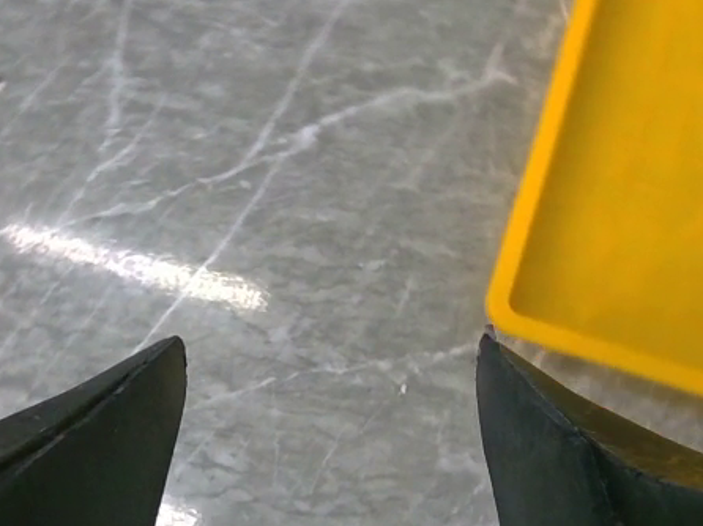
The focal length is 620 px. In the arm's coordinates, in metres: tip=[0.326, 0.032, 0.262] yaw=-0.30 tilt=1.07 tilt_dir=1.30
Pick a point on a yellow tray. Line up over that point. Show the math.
Yellow tray: at (672, 255)
Where the gripper would land: (370, 384)
Gap right in the image: about 0.199 m
Gap up in the image: about 0.082 m
Image right, in the arm's axes = (cos(yaw), sin(yaw)) = (cos(-0.30), sin(-0.30)) = (0.955, -0.296)
Image up, in the arm's axes = (-sin(yaw), cos(yaw)) = (0.296, 0.955)
Move = gap right * image right + gap up * image up = 0.199 * (0.955, -0.296) + 0.082 * (0.296, 0.955) = (0.214, 0.019) m
New position = tip + move = (0.326, 0.032) + (0.214, 0.019) = (0.540, 0.051) m
Distance to move = sqrt(0.214^2 + 0.019^2) = 0.215 m
Already lined up (within 0.02 m)? 0.215 >= 0.02, so no
